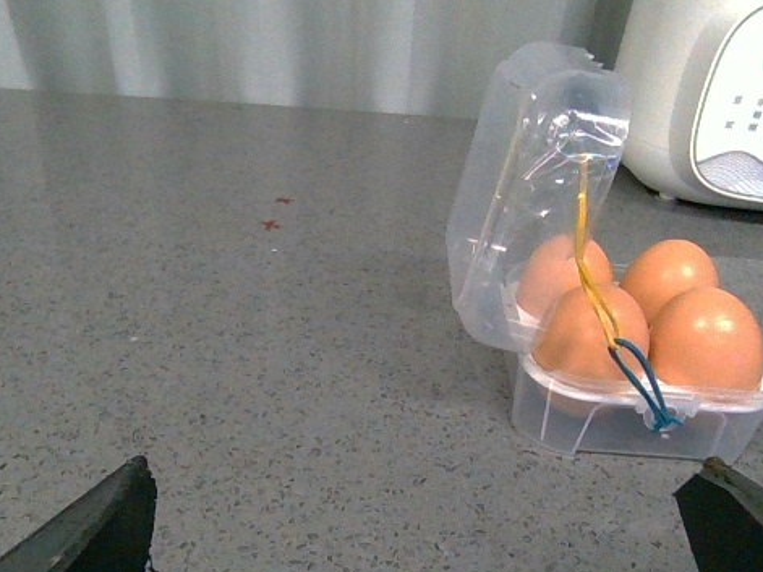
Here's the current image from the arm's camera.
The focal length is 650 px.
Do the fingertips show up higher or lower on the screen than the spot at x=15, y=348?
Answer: The fingertips are lower in the photo.
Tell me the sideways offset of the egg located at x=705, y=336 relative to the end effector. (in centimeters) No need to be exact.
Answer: Probably 12 centimeters to the right.
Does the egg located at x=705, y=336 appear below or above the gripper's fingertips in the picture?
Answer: In the picture, the egg located at x=705, y=336 is above the gripper's fingertips.
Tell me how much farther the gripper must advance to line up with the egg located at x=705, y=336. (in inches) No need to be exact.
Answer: Roughly 5 inches ahead of the tips.
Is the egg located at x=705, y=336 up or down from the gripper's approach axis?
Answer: Move down.
